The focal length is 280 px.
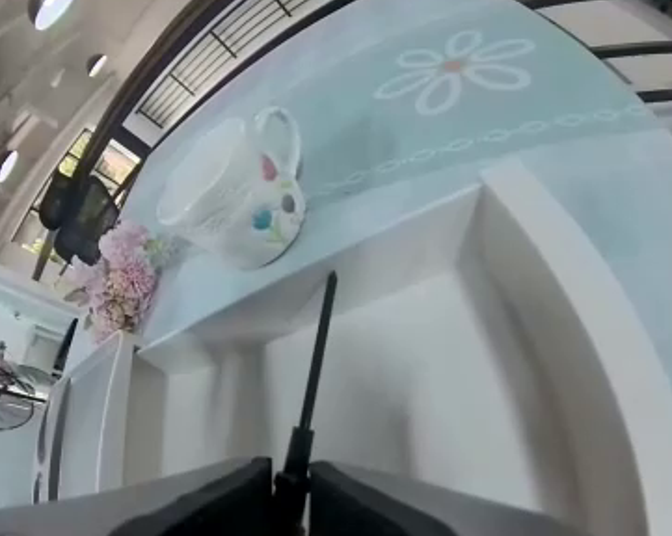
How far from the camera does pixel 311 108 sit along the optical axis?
33.9 centimetres

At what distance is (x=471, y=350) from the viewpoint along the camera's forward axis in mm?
121

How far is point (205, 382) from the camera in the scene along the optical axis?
18.0cm

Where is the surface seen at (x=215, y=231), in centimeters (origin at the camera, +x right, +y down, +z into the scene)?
(-8.1, -2.7, 18.2)

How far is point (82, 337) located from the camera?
45.8cm

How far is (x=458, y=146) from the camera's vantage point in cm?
19.1

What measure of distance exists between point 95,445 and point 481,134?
333 millimetres

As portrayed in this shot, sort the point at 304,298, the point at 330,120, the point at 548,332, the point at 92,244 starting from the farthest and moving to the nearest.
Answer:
1. the point at 92,244
2. the point at 330,120
3. the point at 304,298
4. the point at 548,332

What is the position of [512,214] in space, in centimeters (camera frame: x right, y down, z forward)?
(6.1, -2.0, 9.3)

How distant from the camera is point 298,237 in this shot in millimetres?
222

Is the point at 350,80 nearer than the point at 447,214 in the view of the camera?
No

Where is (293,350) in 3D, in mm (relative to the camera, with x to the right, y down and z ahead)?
(-25, 49, 162)

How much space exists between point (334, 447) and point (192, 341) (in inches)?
4.04

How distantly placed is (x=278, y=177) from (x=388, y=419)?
0.17m

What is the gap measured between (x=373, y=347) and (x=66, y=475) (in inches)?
10.36

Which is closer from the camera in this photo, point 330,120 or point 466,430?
point 466,430

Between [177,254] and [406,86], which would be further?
[177,254]

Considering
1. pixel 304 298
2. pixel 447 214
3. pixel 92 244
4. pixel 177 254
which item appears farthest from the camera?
pixel 92 244

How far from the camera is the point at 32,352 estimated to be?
264.7 cm

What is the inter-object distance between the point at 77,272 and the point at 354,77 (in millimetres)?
420

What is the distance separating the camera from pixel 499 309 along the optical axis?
0.12m

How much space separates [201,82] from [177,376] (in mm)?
6601

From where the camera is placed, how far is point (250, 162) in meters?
0.18
